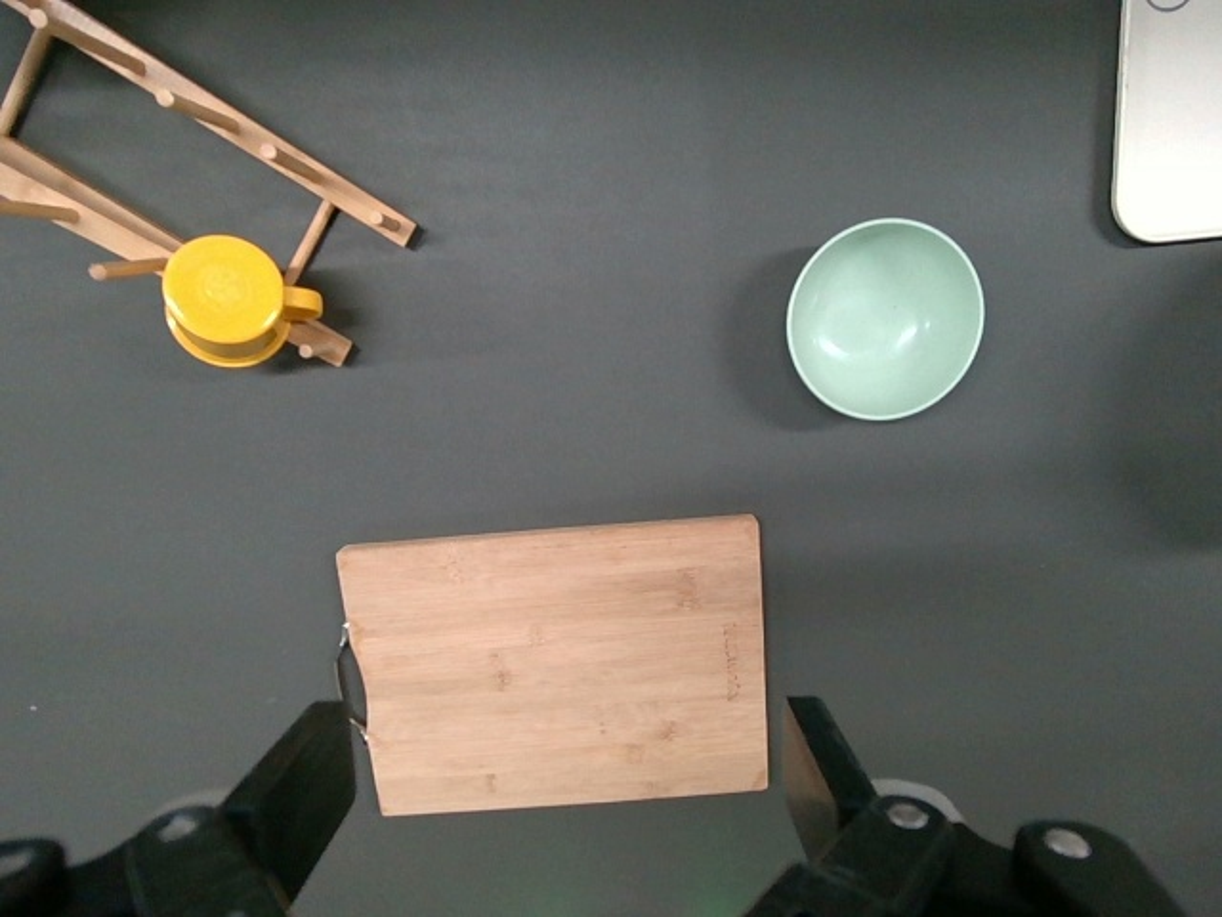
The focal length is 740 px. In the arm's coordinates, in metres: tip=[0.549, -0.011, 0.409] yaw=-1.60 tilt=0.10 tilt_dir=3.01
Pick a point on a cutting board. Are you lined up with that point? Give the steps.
Cutting board: at (558, 667)
Going straight down, the gripper lands at: (608, 449)
Error right in the picture ≈ -0.044 m
Error up in the picture ≈ -0.175 m
Picture right, in the arm's axes = (cos(yaw), sin(yaw)) = (cos(-1.60), sin(-1.60)) = (-0.029, -1.000)
Picture up, in the arm's axes = (-sin(yaw), cos(yaw)) = (1.000, -0.029)
Move = error right · picture right + error up · picture up = -0.044 · (-0.029, -1.000) + (-0.175) · (1.000, -0.029) = (-0.174, 0.049) m
Target = tip + move = (0.549, -0.011) + (-0.174, 0.049) = (0.375, 0.038) m
Length of the move = √((-0.174)² + 0.049²) = 0.181 m
Lined up (within 0.02 m)? 0.181 ≥ 0.02, so no
